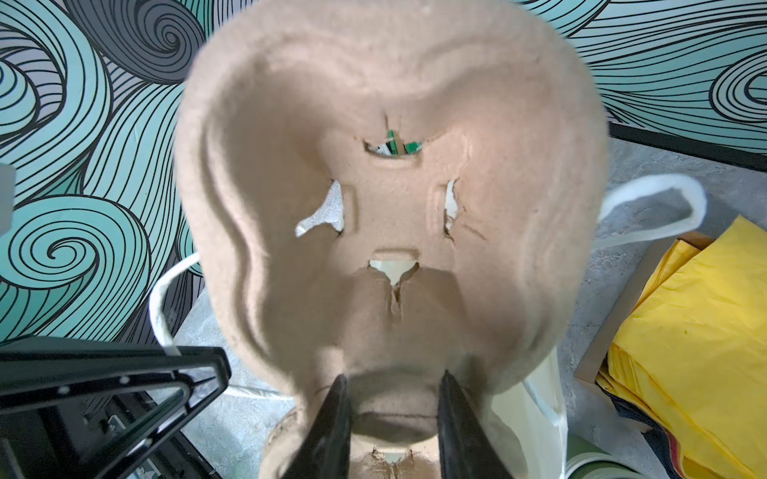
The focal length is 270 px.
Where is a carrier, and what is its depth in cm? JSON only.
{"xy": [390, 186], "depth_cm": 10.2}
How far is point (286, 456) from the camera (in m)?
0.085
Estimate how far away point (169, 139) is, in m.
0.448
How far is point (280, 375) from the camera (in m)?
0.089
